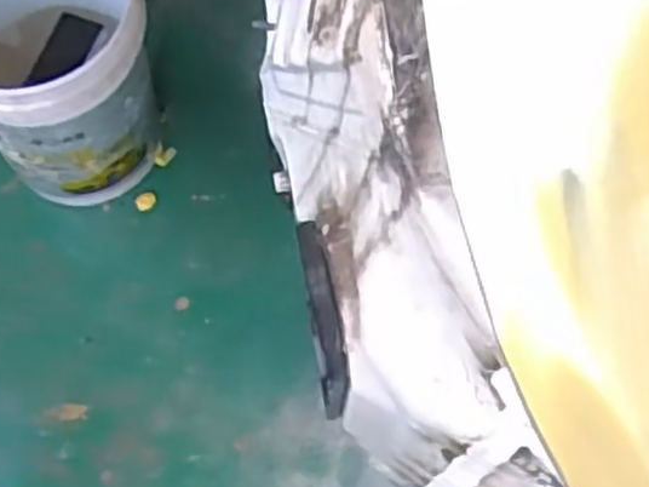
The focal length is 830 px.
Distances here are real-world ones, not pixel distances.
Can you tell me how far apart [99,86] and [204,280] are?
34.4cm

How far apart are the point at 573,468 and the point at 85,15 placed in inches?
47.62

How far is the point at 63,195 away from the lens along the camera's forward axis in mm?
1308

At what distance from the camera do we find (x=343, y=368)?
1.668 feet

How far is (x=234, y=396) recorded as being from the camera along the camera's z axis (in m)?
1.250

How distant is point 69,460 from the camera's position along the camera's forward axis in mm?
1157

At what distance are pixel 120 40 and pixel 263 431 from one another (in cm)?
56.8

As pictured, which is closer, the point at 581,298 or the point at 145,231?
the point at 581,298

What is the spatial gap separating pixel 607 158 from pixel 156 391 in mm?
1051

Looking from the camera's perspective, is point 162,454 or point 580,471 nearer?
point 580,471

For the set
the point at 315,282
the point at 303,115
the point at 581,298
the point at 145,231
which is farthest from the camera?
the point at 145,231

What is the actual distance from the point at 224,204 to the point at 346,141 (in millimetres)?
864

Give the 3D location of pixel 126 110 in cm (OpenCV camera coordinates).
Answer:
(-28.0, -18.6, 118.3)

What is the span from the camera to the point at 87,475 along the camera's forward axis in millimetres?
1155

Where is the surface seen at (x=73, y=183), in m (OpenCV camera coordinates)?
(-0.387, -0.091, 1.272)

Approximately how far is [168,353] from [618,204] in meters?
1.061

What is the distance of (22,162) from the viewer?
120.8 centimetres

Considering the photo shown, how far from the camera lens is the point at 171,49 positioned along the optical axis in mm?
2018

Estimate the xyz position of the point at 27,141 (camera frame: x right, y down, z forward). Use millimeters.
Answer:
(-411, -141, 1144)

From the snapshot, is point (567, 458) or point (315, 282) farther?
point (315, 282)

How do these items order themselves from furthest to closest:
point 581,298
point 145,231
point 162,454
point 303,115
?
point 145,231 > point 162,454 > point 303,115 > point 581,298

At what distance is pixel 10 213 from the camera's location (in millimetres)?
1338

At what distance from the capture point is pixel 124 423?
3.833 ft
